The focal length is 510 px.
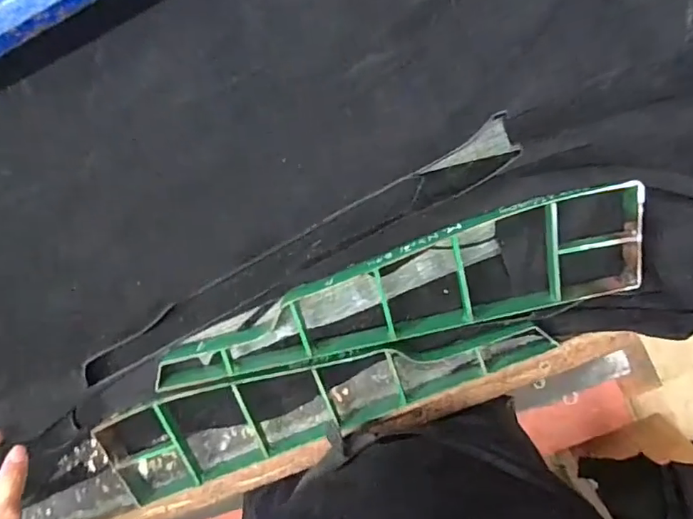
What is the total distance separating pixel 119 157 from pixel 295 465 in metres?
0.366

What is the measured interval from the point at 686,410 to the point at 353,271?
1.506 meters

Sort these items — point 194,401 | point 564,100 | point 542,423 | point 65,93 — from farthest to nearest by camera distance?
point 542,423 > point 194,401 > point 65,93 > point 564,100

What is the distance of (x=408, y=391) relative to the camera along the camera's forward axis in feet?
1.738

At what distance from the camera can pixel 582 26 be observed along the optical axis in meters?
0.432

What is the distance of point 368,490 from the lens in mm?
361

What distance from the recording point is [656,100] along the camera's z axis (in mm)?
440

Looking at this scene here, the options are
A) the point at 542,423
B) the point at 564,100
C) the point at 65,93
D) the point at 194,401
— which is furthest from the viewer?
the point at 542,423

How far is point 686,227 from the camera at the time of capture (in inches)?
18.39

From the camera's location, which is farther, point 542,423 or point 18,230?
point 542,423

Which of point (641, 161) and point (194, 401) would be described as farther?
point (194, 401)

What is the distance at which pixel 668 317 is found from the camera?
1.548 feet

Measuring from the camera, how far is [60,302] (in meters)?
0.540

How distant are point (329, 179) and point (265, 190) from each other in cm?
6.7

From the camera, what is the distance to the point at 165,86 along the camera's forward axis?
502 millimetres

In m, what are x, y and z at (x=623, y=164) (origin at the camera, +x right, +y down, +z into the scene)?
(0.248, -0.085, 0.458)

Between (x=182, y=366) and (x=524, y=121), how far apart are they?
0.413 meters

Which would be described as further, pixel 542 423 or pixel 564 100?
pixel 542 423

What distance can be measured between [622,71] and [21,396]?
26.20 inches

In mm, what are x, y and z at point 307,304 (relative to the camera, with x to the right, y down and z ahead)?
(-39, 44, 509)

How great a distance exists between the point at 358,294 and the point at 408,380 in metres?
0.111

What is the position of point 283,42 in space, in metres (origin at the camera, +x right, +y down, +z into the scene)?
(-0.059, -0.202, 0.476)

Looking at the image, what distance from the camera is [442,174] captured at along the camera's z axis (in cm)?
46.6
